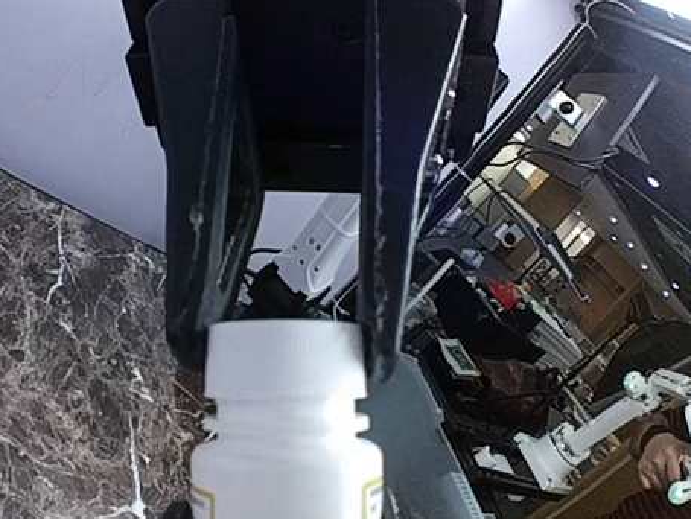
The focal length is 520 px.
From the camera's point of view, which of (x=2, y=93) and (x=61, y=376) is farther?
(x=2, y=93)

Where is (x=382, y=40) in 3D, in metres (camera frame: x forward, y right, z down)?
(0.103, 0.009, -0.046)

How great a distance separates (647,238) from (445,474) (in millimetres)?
6098

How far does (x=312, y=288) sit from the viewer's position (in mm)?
576

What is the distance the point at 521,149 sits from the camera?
0.902m

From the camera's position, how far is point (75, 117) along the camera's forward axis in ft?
2.097

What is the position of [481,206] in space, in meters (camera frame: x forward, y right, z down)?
(0.951, 0.255, -0.097)

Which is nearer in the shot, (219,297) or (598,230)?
(219,297)

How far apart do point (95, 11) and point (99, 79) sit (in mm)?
97

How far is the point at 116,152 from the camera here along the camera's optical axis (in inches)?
27.13

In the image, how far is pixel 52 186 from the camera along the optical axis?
68.1cm

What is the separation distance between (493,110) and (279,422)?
0.862m

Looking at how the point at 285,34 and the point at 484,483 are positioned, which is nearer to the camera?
the point at 285,34

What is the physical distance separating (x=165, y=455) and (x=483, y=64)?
44.9 cm

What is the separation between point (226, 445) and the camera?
0.075 metres

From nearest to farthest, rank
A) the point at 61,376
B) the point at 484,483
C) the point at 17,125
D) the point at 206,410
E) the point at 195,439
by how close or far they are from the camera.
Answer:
the point at 61,376, the point at 195,439, the point at 206,410, the point at 17,125, the point at 484,483

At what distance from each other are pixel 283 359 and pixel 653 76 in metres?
0.833

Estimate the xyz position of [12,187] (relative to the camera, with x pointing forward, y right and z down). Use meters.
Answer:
(0.571, -0.425, -0.091)

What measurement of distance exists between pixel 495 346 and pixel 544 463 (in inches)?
104.98

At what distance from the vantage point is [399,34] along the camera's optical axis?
104 mm

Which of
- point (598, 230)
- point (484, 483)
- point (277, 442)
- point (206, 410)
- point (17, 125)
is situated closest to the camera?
point (277, 442)

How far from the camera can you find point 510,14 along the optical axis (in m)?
0.748

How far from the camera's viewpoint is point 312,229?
57.2 cm
